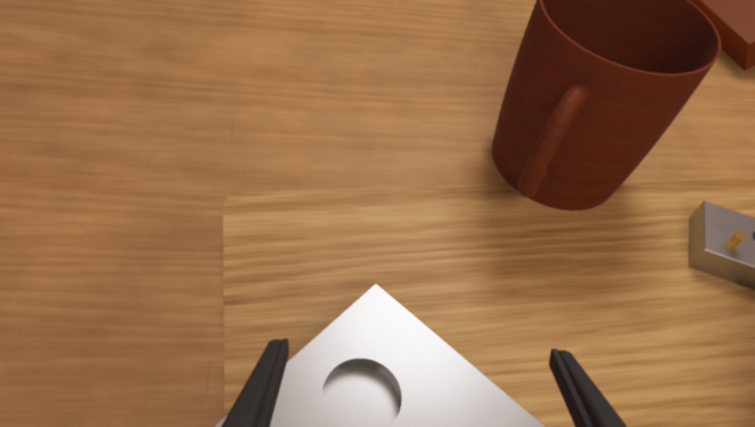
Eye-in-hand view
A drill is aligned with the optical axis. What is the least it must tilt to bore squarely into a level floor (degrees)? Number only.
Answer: 40
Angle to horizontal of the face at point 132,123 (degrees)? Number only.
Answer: 0
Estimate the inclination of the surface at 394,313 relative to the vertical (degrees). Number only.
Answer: 90
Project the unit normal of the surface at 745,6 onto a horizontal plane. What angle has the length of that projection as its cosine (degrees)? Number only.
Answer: 58
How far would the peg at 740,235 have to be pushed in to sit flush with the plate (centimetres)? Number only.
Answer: 1.0
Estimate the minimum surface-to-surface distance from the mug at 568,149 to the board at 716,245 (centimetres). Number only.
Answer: 4.6
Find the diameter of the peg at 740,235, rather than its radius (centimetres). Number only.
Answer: 0.6
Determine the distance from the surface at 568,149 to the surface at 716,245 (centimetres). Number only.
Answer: 10.4
